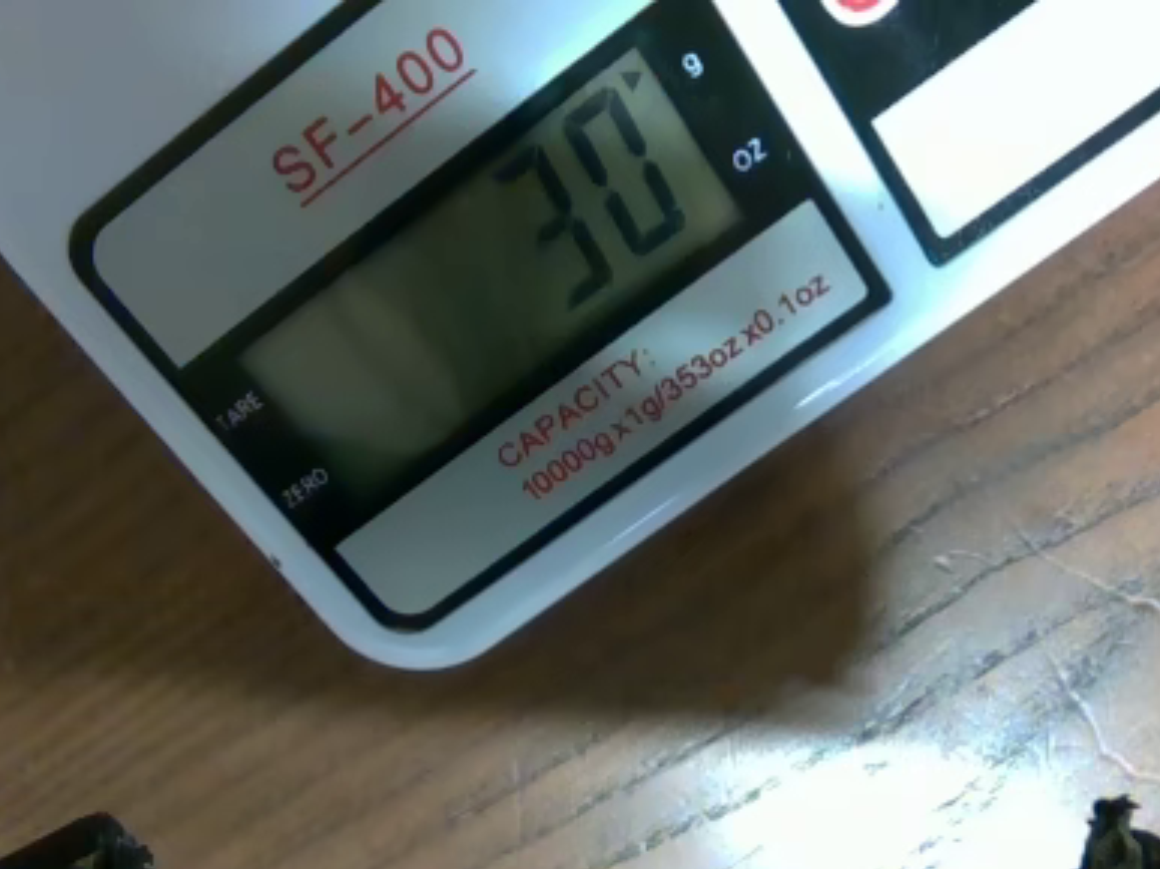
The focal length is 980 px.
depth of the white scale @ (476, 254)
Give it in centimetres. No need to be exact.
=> Around 10 cm.
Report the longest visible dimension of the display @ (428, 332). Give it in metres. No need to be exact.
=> Around 0.05 m.
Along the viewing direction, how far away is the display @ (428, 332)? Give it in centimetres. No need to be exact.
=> Around 10 cm.
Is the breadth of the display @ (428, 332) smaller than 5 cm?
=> Yes.
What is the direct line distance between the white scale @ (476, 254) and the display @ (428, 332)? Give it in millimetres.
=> Around 10 mm.
